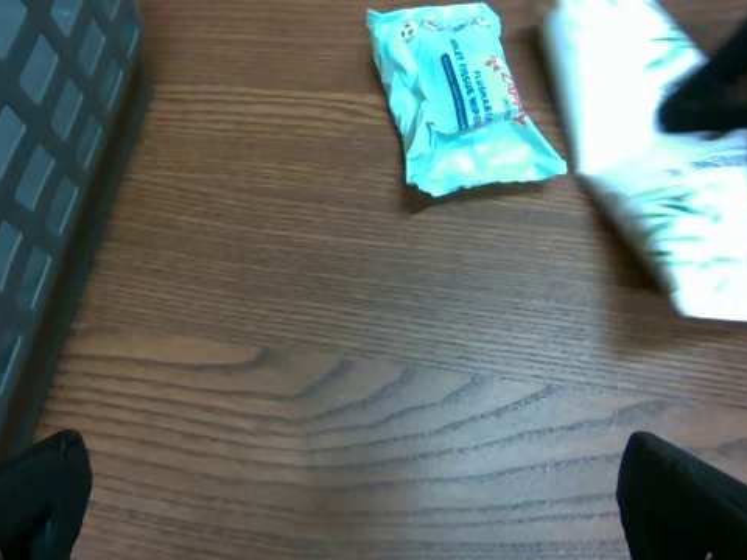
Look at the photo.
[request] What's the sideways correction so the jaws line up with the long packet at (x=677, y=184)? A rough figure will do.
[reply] 0.15 meters to the right
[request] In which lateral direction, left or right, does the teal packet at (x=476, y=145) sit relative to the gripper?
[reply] right
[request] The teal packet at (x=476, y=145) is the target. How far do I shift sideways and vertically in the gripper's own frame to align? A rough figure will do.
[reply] 0.06 meters to the right, 0.02 meters up
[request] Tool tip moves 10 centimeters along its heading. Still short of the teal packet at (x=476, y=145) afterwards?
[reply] yep
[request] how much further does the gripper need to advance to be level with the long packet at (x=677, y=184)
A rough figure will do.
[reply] 0.15 meters
